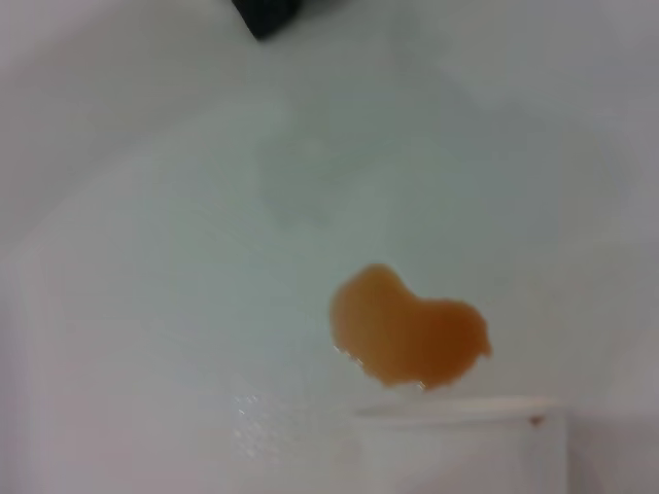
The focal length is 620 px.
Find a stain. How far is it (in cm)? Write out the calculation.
Pixel: (404, 337)
Endpoints: (333, 301), (472, 365)
Size in the image = √((472 - 333)² + (365 - 301)²) = 153 px
Physical size ≈ 6.5 cm
Distance from the camera = focal length · physical size / size in the image = 620 · 6.5 / 153 = 26.3 cm
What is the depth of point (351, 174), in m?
0.294
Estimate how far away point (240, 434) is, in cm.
25.9
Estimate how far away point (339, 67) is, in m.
0.312
